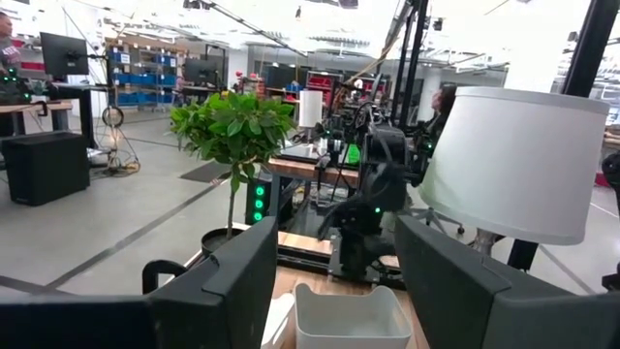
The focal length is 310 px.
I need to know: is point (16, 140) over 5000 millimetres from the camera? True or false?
False

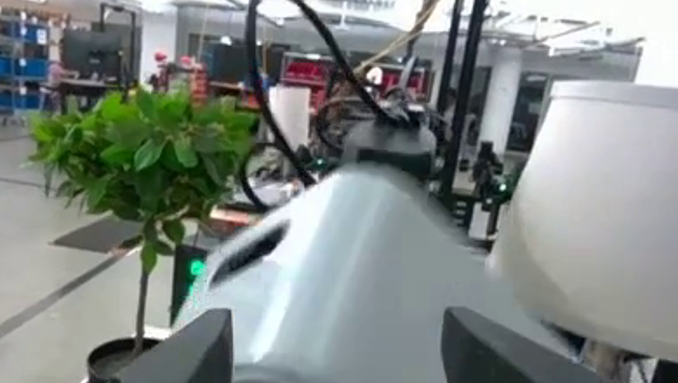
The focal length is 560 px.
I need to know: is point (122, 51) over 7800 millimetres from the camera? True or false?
False

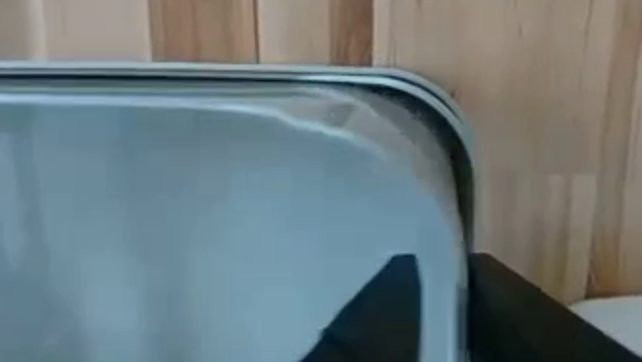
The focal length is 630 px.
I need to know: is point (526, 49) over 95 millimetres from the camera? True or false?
True

